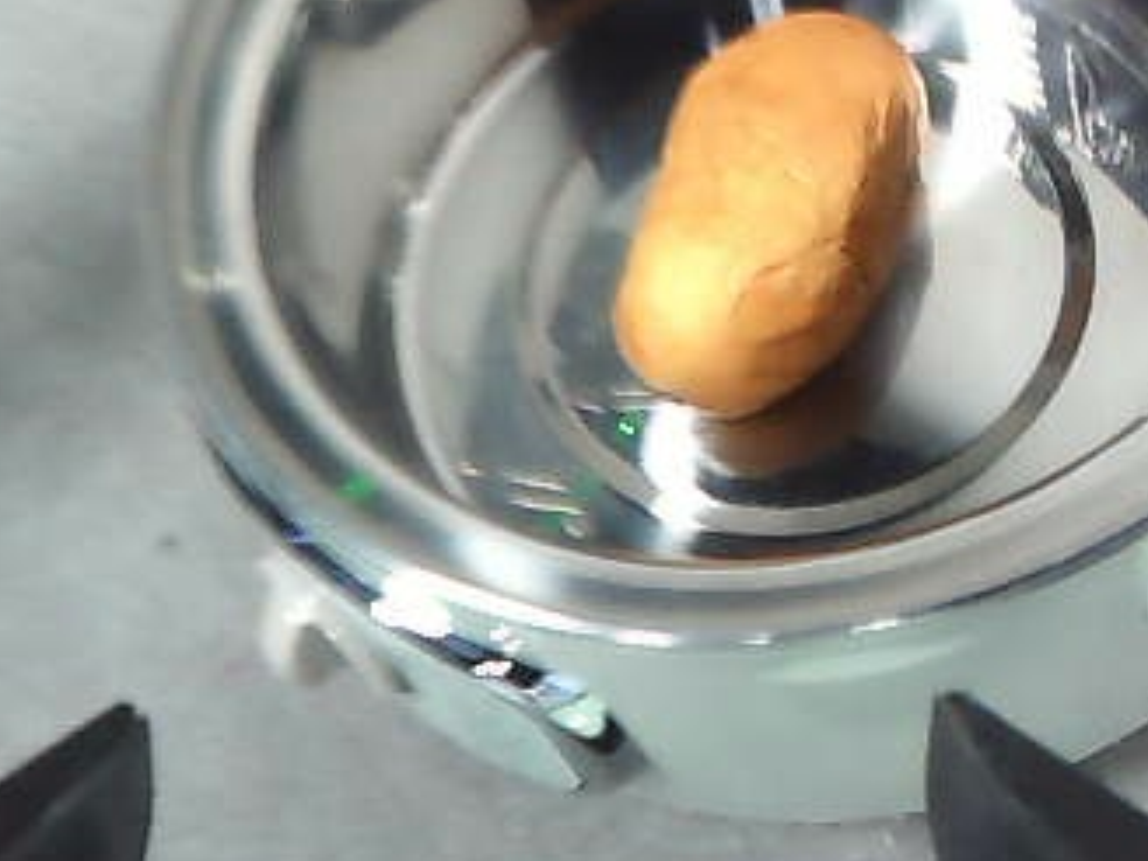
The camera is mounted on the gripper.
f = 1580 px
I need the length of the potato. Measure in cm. 8.6 centimetres
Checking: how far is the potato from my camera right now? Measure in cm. 31.1 centimetres
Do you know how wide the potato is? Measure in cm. 5.3 centimetres
